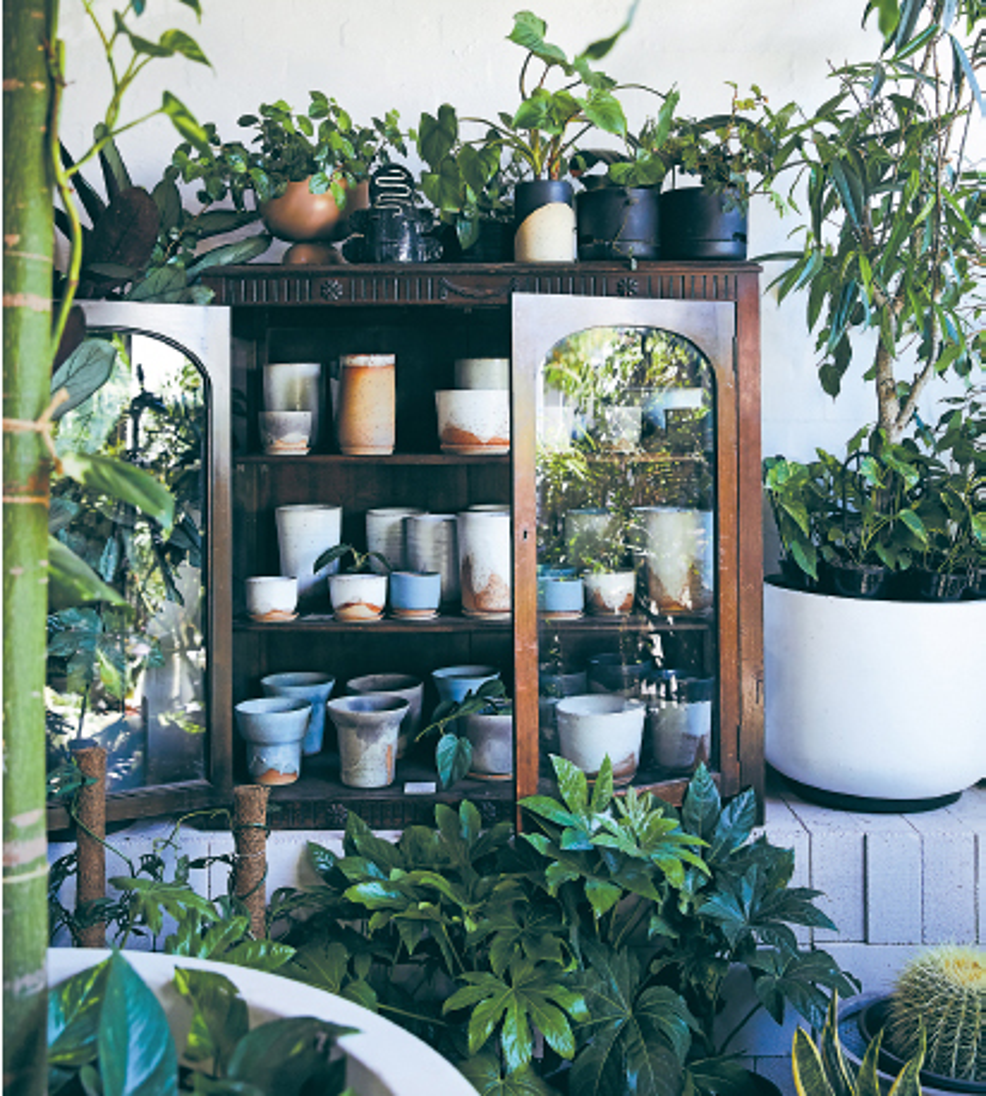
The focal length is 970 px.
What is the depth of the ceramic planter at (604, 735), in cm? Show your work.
Opposite edges: (615, 695), (615, 784)
Actual span ≈ 17.3 cm
Span in the image = 784 - 695 = 89 px
Depth = focal length * actual span / span in the image = 970 * 17.3 / 89 = 188.6 cm
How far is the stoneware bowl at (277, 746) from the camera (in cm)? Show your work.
Opposite edges: (273, 696), (273, 785)
Actual span ≈ 17.6 cm
Span in the image = 785 - 696 = 89 px
Depth = focal length * actual span / span in the image = 970 * 17.6 / 89 = 191.8 cm
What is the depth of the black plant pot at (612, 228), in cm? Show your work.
Opposite edges: (577, 223), (658, 223)
Actual span ≈ 15.3 cm
Span in the image = 658 - 577 = 81 px
Depth = focal length * actual span / span in the image = 970 * 15.3 / 81 = 183.2 cm
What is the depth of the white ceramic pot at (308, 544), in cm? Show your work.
Opposite edges: (308, 504), (308, 605)
Actual span ≈ 21.6 cm
Span in the image = 605 - 504 = 101 px
Depth = focal length * actual span / span in the image = 970 * 21.6 / 101 = 207.4 cm
